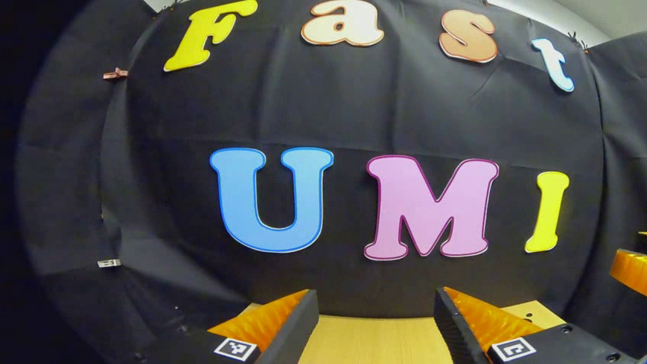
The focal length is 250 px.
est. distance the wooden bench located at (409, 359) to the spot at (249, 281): 55.4 centimeters.
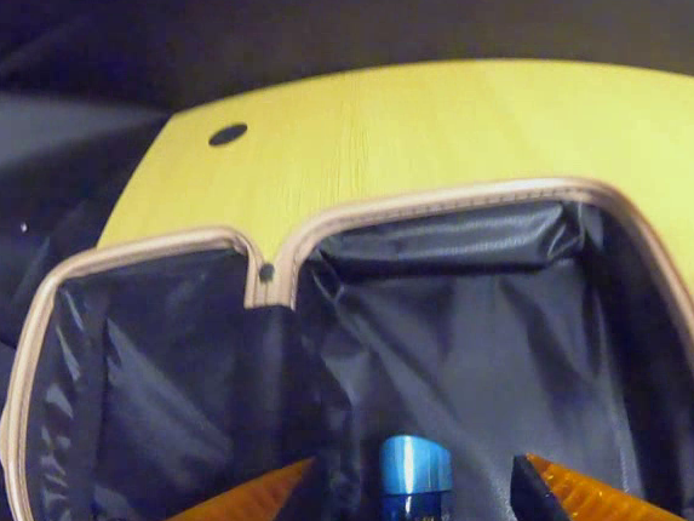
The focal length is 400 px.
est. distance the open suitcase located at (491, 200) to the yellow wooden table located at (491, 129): 18.0 centimeters.
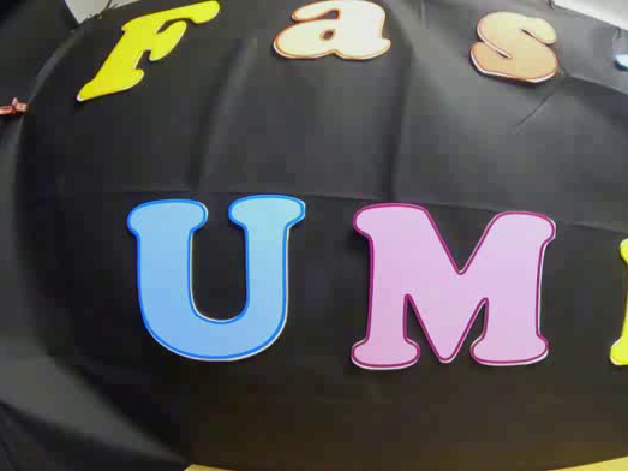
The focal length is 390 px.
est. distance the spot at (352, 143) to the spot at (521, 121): 33.5 centimeters.
